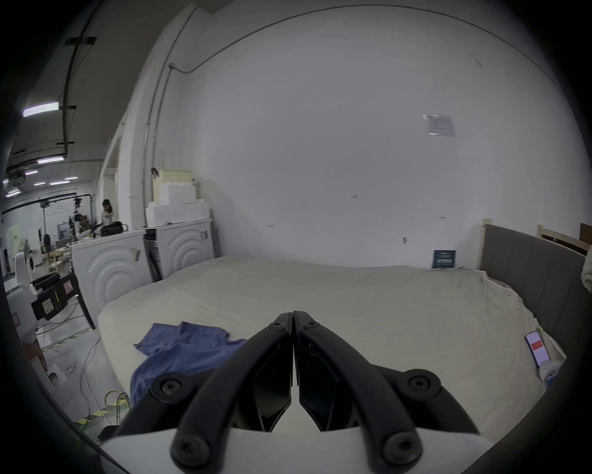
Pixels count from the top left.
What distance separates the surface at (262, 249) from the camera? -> 57.1 inches.
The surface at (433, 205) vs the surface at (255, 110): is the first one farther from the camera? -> No.
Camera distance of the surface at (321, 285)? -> 33.6 inches.
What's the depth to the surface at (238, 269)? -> 43.6 inches.
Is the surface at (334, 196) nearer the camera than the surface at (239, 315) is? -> No.
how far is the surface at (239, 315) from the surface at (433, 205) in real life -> 48.8 inches.
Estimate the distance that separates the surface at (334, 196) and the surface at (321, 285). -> 23.9 inches.
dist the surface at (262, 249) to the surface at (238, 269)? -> 14.6 inches.
